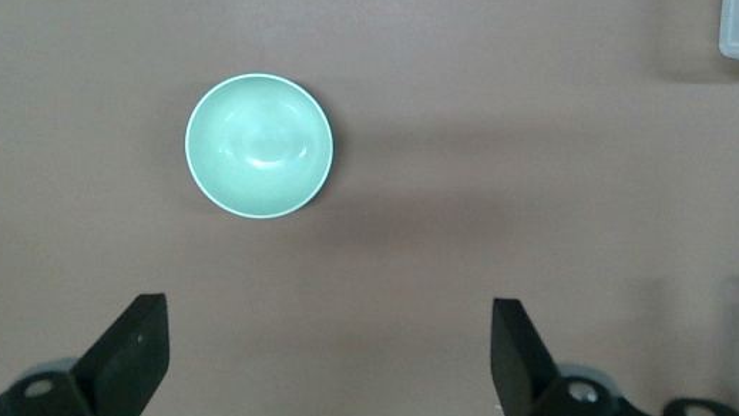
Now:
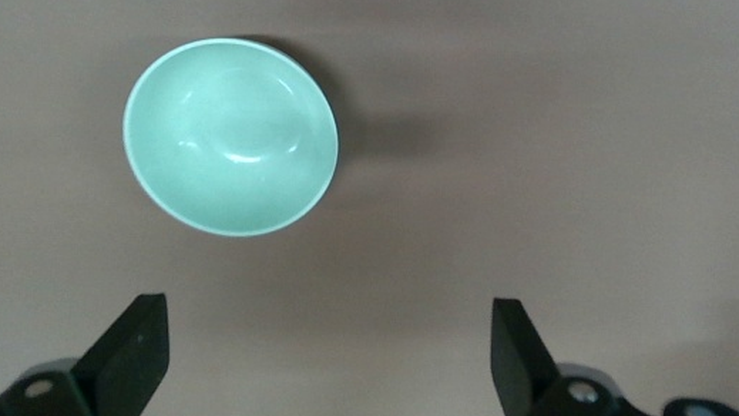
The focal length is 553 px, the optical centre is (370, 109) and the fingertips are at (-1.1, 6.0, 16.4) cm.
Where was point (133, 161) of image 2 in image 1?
[189, 162]
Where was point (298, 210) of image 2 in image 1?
[305, 194]
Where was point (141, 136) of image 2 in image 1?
[196, 143]
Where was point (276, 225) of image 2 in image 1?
[289, 206]
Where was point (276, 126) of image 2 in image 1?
[290, 139]
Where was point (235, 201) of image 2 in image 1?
[259, 192]
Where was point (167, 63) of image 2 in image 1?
[217, 91]
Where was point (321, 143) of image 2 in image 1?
[322, 149]
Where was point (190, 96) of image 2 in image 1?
[230, 118]
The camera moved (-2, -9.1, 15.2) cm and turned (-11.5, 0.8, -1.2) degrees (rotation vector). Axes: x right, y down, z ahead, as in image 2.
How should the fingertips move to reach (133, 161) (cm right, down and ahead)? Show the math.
In image 1: (189, 162)
Lens distortion: small
With the camera's turn undone = (189, 162) rotated by (11.5, -0.8, 1.2) degrees = (180, 47)
Parallax in y = 47 - 161 = -114 px
Pixels from centre = 47 - 109 = -62 px
Depth = (focal length * move down - pixels from centre * move ahead) / parallax = (553 * (-9.1) - (-62) * 15.2) / (-114) = (-5032.3 - (-942.4)) / (-114) = -4089.9 / (-114) = 35.9 cm
Right of the camera = (x - centre x) * depth / focal length = (133 - 370) * 35.9 / 553 = -15.4 cm
Down from the camera = (y - centre y) * depth / focal length = (161 - 109) * 35.9 / 553 = 3.4 cm
From the fingertips = (right, down, depth) - fingertips = (-15.4, 3.4, 35.9) - (-1.1, 6.0, 16.4) = (-14.3, -2.6, 19.5) cm
Would the fingertips close on that exact spot? no
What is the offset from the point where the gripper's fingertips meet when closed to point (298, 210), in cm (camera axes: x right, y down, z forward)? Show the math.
In image 1: (305, 194)
Lens distortion: small
With the camera's turn undone = (305, 194) rotated by (11.5, -0.8, 1.2) degrees = (297, 81)
Parallax in y = 81 - 210 = -129 px
Pixels from centre = 81 - 109 = -28 px
Depth = (focal length * move down - pixels from centre * move ahead) / parallax = (553 * (-9.1) - (-28) * 15.2) / (-129) = (-5032.3 - (-425.6)) / (-129) = -4606.7 / (-129) = 35.7 cm
Right of the camera = (x - centre x) * depth / focal length = (298 - 370) * 35.7 / 553 = -4.6 cm
Down from the camera = (y - centre y) * depth / focal length = (210 - 109) * 35.7 / 553 = 6.5 cm
From the fingertips = (right, down, depth) - fingertips = (-4.6, 6.5, 35.7) - (-1.1, 6.0, 16.4) = (-3.5, 0.5, 19.3) cm
Would the fingertips close on that exact spot? no
